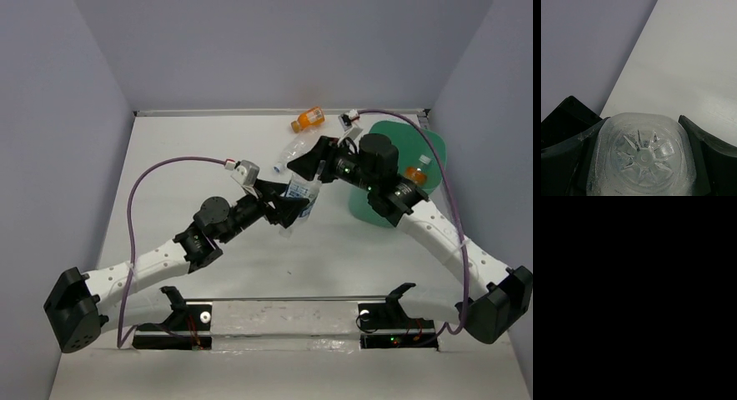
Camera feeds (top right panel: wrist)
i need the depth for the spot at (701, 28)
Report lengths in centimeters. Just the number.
51.2
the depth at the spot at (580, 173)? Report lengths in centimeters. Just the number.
8.5
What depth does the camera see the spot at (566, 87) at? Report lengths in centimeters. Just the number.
70.4
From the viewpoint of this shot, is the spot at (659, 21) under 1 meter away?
Yes
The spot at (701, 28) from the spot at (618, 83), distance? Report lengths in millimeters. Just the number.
416
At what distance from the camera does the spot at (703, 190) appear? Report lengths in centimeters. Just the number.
7.8
